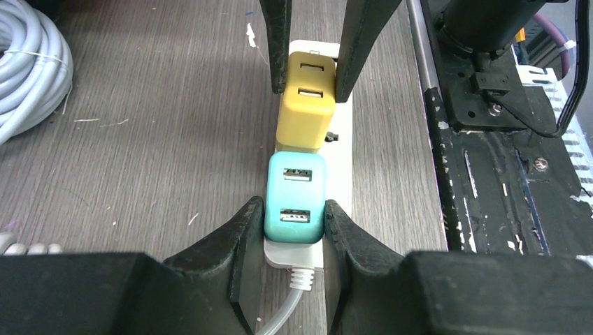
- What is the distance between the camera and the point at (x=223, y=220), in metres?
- 0.204 metres
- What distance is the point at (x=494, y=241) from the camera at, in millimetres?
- 213 millimetres
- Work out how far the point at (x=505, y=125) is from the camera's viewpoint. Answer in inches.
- 9.5 inches
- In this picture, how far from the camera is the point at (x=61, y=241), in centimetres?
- 19.0 centimetres
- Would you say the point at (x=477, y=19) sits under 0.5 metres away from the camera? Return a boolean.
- true
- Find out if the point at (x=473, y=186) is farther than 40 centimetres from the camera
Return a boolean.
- false
